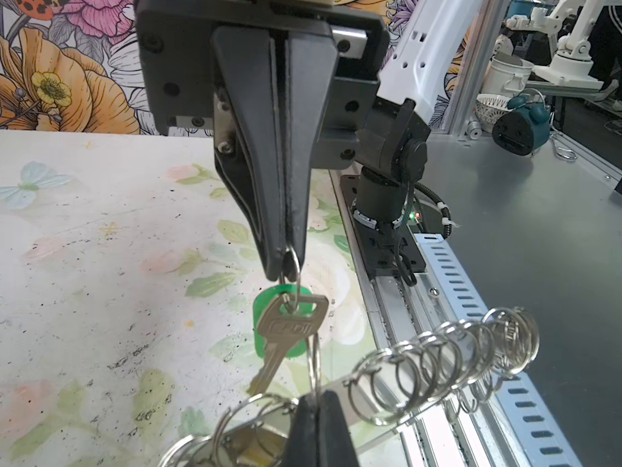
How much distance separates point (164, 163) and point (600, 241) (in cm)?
64.5

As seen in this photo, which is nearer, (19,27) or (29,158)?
(29,158)

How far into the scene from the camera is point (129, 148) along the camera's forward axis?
22.39 inches

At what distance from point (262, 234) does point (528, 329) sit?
4.38 inches

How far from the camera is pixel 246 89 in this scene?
114 mm

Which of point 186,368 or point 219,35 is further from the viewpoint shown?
point 186,368

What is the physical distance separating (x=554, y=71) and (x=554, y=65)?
0.085 feet

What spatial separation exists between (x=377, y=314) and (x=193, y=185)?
31.4 cm

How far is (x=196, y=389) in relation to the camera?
0.937 feet

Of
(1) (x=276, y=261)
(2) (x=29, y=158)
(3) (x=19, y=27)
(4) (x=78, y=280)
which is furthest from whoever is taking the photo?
(3) (x=19, y=27)

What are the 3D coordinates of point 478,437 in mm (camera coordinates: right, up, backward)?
(130, -147, -275)

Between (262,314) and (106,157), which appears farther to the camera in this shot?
(106,157)

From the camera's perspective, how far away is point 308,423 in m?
0.08

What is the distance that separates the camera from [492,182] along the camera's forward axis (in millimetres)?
582

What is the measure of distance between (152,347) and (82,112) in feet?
1.80

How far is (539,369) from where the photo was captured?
0.32 metres

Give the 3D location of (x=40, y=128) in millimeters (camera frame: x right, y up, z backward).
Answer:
(-515, 188, -671)

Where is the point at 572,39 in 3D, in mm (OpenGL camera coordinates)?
(836, 579, -1066)

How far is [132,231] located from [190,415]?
0.23m

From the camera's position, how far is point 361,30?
0.15 metres

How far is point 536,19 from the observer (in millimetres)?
976

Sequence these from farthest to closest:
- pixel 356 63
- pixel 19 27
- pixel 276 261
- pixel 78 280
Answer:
pixel 19 27 → pixel 78 280 → pixel 356 63 → pixel 276 261

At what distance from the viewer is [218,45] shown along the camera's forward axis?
11.6 cm
